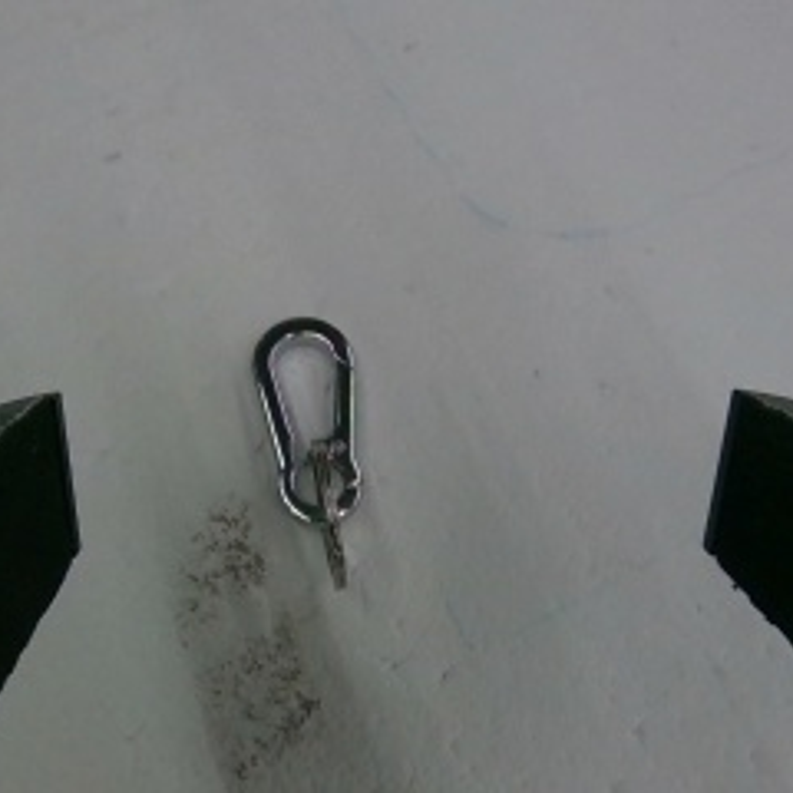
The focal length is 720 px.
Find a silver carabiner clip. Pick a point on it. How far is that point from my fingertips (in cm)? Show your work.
Where the fingertips would meet: pixel (370, 437), depth ≈ 11.2 cm
Silver carabiner clip: pixel (332, 454), depth ≈ 15.7 cm
Forward = object depth - fingertip depth = 15.7 - 11.2 = 4.5 cm
Right of the fingertips ≈ -0.5 cm
Down from the fingertips ≈ 0.6 cm
Straight-line distance = √(forward² + right² + down²) = √(4.5² + (-0.5)² + 0.6²) = 4.6 cm
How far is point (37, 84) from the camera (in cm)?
19.7
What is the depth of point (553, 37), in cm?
20.2
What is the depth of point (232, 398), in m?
0.17
